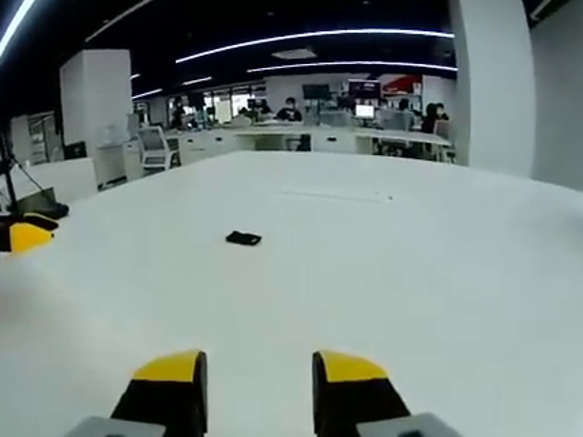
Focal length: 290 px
Question: Please tell me the depth of the spot at (397, 78) as seen from the camera.
Answer: ~518 centimeters

Question: How far does the spot at (474, 226) lie from the point of view of this shot?
Answer: ~38 centimeters

Question: Need the closer of the spot at (474, 64) and the spot at (372, 426) to the camera.
Answer: the spot at (372, 426)

Question: Check which of the spot at (384, 48) and the spot at (96, 297) is farther from the camera.
Answer: the spot at (384, 48)

Question: What is the distance between the spot at (116, 82) and the spot at (372, 426), measured point to point?
Answer: ~547 centimeters

Question: Give me the depth of the spot at (116, 82).
Answer: ~390 centimeters

